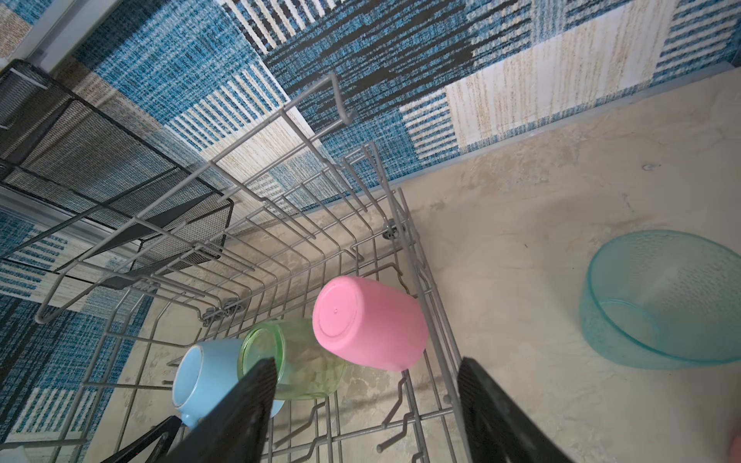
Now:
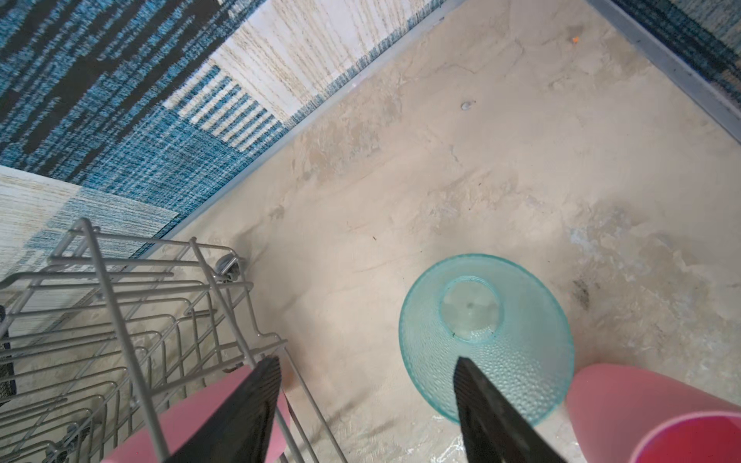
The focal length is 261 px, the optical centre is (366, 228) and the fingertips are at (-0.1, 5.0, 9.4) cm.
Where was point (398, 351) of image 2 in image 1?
[528, 341]
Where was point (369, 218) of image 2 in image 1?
[524, 230]
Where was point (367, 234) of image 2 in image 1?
[519, 241]
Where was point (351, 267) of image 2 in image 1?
[496, 262]
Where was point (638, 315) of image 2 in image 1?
out of view
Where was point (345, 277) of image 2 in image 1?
[488, 268]
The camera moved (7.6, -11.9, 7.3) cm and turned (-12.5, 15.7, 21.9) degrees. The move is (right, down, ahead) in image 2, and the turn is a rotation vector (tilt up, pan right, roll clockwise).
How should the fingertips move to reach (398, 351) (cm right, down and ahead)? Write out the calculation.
In image 1: (528, 341)
Lens distortion: small
Corrected for the turn = (528, 341) rotated by (12.5, -15.7, -21.9) degrees = (453, 226)
Disparity in y = 226 - 351 = -125 px
Pixels from centre = 226 - 228 = -2 px
Depth = (focal length * move down - pixels from centre * move ahead) / disparity = (261 * (-11.9) - (-2) * 7.3) / (-125) = (-3105.9 - (-14.6)) / (-125) = -3091.3 / (-125) = 24.7 cm
Right of the camera ~ 3.0 cm
Down from the camera ~ 10.9 cm
From the fingertips = (right, down, depth) - fingertips = (3.0, 10.9, 24.7) - (-0.1, 5.0, 9.4) = (3.1, 5.9, 15.3) cm
Between the fingers? no
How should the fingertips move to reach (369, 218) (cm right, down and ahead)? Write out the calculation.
In image 1: (524, 230)
Lens distortion: small
Corrected for the turn = (524, 230) rotated by (12.5, -15.7, -21.9) degrees = (424, 134)
Disparity in y = 134 - 218 = -84 px
Pixels from centre = 134 - 228 = -94 px
Depth = (focal length * move down - pixels from centre * move ahead) / disparity = (261 * (-11.9) - (-94) * 7.3) / (-84) = (-3105.9 - (-686.2)) / (-84) = -2419.7 / (-84) = 28.8 cm
Right of the camera = (x - centre x) * depth / focal length = (369 - 366) * 28.8 / 261 = 0.3 cm
Down from the camera = (y - centre y) * depth / focal length = (218 - 228) * 28.8 / 261 = -1.1 cm
From the fingertips = (right, down, depth) - fingertips = (0.3, -1.1, 28.8) - (-0.1, 5.0, 9.4) = (0.4, -6.1, 19.4) cm
Between the fingers? no
